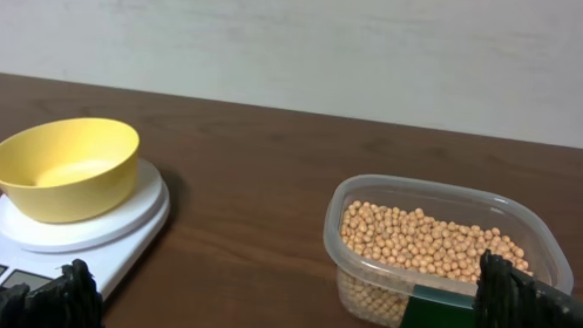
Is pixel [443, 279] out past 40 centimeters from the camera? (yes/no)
No
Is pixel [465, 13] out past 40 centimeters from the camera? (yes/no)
Yes
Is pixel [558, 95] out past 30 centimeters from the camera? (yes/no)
Yes
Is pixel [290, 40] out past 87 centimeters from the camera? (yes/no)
No
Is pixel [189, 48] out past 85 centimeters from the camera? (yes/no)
No
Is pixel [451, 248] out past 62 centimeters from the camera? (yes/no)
No
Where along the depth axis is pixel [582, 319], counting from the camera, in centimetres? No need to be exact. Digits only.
7
